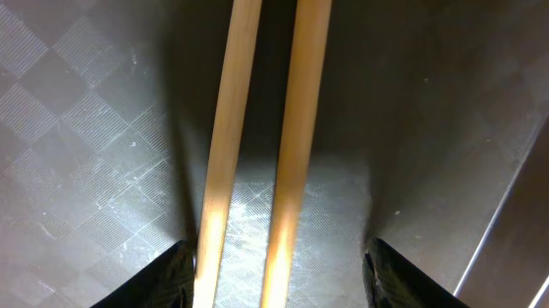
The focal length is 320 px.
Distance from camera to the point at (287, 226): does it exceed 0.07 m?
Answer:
Yes.
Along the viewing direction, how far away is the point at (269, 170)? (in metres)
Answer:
0.091
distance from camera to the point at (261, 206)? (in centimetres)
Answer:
9.6
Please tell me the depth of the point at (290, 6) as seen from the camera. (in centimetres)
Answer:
7.4
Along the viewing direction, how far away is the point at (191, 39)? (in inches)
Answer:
3.0
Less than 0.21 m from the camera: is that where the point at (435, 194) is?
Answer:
Yes.
